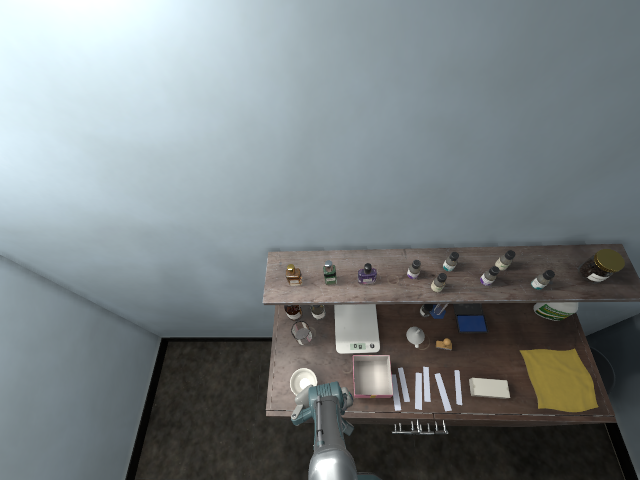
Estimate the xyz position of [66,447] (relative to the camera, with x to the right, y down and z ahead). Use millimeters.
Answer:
(-1079, 883, 1415)

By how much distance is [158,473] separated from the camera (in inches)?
72.63

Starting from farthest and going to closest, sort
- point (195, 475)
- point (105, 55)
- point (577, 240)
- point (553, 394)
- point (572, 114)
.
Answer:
point (195, 475) → point (553, 394) → point (577, 240) → point (572, 114) → point (105, 55)

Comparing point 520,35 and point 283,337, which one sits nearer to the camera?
point 520,35

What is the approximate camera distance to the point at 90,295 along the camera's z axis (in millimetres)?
1504

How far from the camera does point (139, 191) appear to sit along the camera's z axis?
0.842 metres

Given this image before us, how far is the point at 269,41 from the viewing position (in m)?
0.513

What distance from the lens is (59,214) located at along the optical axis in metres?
0.939

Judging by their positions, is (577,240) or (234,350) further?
(234,350)

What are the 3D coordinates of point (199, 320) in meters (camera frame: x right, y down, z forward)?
(-0.656, 0.438, 1.809)

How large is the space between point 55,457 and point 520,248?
6.371 ft

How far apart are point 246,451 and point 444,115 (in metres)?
1.991

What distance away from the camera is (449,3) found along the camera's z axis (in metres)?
0.464

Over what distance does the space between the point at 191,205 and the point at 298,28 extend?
0.550 m

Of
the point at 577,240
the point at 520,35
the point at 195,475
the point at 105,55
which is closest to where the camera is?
the point at 520,35

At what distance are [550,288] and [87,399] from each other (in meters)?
1.927

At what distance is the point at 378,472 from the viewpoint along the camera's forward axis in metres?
1.764

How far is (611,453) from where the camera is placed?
1.723 m

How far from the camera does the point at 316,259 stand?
3.526 feet

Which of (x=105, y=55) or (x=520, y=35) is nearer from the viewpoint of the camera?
(x=520, y=35)

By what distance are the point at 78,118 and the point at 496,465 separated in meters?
2.266

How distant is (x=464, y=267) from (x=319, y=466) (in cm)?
72.6

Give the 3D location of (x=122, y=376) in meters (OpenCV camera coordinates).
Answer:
(-1.054, 0.728, 1.774)
